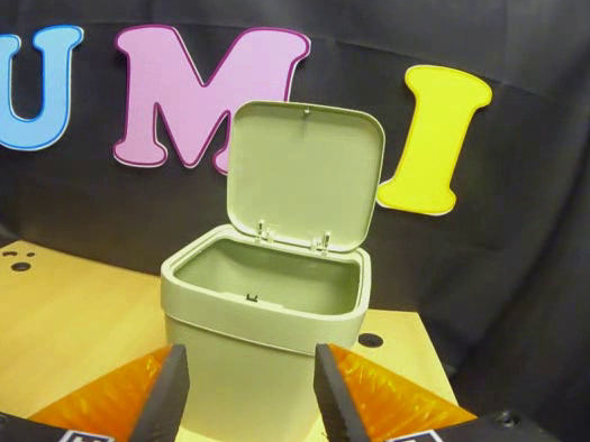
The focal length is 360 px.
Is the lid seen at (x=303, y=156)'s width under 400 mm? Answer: yes
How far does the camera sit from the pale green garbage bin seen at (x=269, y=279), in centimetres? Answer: 51.4
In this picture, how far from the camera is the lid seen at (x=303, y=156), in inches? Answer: 17.2
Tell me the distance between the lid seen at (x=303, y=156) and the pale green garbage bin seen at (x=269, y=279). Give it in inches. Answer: 8.3
